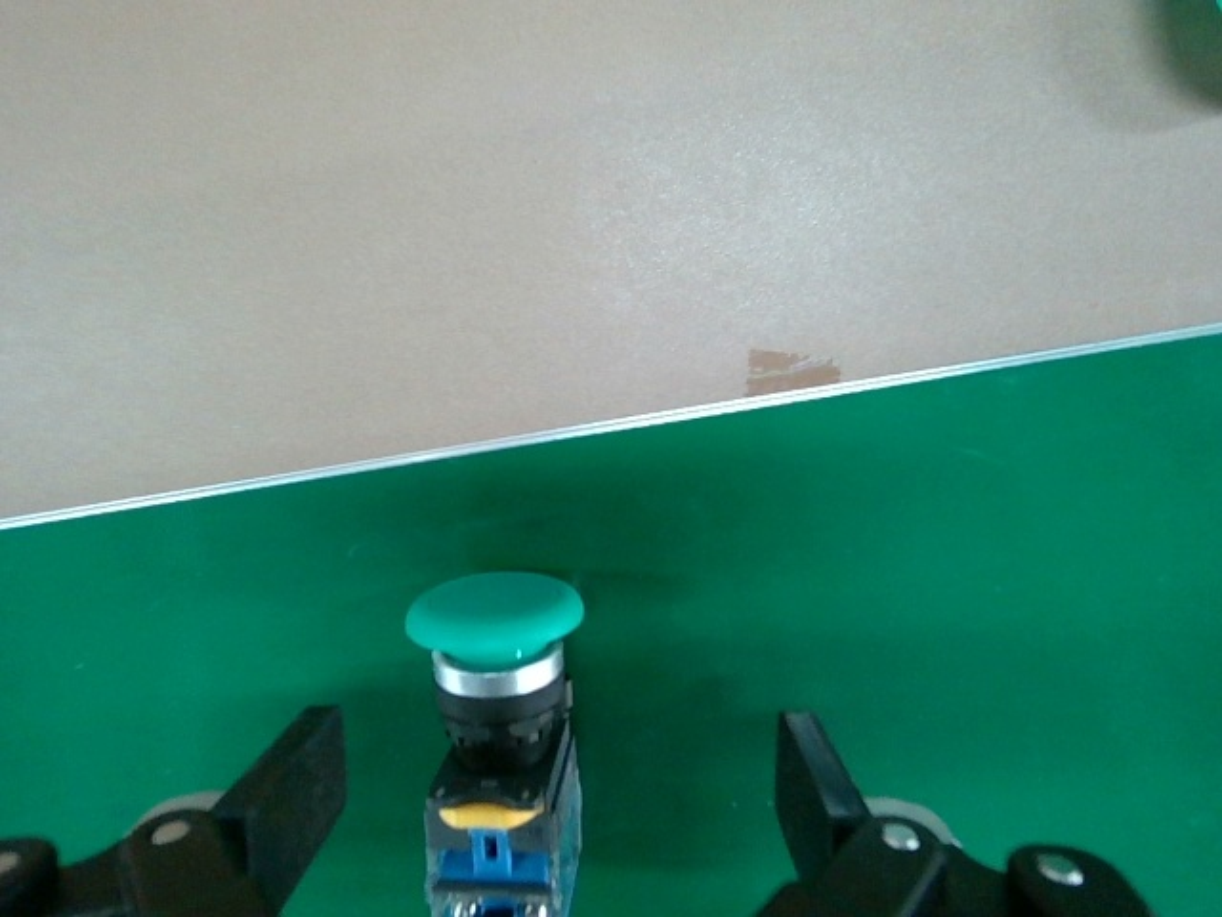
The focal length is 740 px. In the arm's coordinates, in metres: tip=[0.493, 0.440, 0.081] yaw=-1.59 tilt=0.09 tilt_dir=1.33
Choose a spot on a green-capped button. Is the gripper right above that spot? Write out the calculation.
Green-capped button: at (493, 660)
Where the gripper would land: (571, 718)
Offset right in the picture ≈ -0.014 m
Offset up in the picture ≈ 0.018 m
Picture right, in the arm's axes = (cos(yaw), sin(yaw)) = (cos(-1.59), sin(-1.59)) = (-0.019, -1.000)
Picture up, in the arm's axes = (-sin(yaw), cos(yaw)) = (1.000, -0.019)
Move = offset right × picture right + offset up × picture up = -0.014 × (-0.019, -1.000) + 0.018 × (1.000, -0.019) = (0.018, 0.014) m
New position = tip + move = (0.493, 0.440) + (0.018, 0.014) = (0.511, 0.454) m
Length of the move = √(0.018² + 0.014²) = 0.023 m
Lined up (within 0.02 m)? 0.023 ≥ 0.02, so no
